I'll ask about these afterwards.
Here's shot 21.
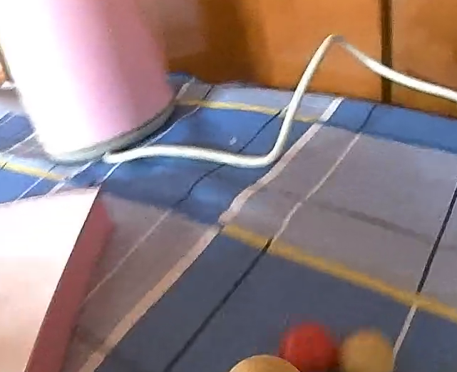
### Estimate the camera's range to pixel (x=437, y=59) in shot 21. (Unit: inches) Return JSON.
{"value_in": 14.4}

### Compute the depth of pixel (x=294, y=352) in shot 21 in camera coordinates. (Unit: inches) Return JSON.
{"value_in": 7.2}

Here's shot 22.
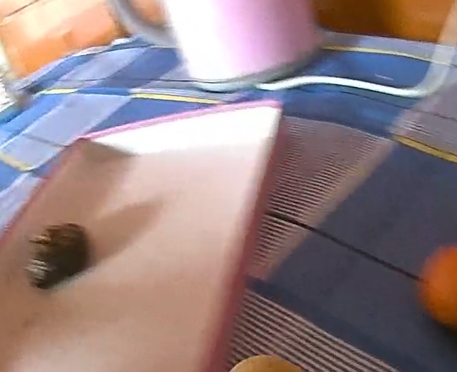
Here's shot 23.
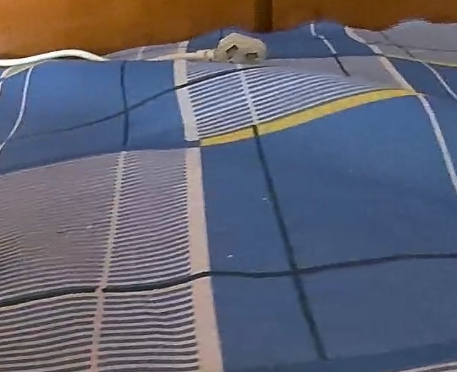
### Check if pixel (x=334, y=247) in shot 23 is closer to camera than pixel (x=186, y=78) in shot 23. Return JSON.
{"value": true}

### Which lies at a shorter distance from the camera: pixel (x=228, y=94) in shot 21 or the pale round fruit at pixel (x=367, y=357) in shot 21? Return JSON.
{"value": "pale round fruit at pixel (x=367, y=357) in shot 21"}

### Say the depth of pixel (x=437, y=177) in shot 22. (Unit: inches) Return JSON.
{"value_in": 10.2}

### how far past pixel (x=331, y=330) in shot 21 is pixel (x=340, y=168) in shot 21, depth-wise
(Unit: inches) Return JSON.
{"value_in": 4.6}

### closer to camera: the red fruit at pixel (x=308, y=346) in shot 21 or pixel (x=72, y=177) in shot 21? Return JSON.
{"value": "red fruit at pixel (x=308, y=346) in shot 21"}

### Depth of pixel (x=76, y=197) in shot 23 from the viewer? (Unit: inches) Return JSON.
{"value_in": 8.8}

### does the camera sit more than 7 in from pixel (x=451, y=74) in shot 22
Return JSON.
{"value": true}

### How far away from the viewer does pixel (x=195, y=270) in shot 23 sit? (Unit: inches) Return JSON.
{"value_in": 6.8}

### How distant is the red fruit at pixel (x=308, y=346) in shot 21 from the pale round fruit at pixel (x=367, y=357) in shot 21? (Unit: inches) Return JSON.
{"value_in": 1.1}

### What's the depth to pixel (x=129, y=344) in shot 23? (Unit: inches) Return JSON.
{"value_in": 5.7}

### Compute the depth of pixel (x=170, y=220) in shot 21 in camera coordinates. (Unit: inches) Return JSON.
{"value_in": 11.9}

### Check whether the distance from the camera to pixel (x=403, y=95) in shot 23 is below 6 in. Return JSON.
{"value": false}

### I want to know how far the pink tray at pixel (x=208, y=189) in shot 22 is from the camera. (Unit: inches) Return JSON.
{"value_in": 12.0}

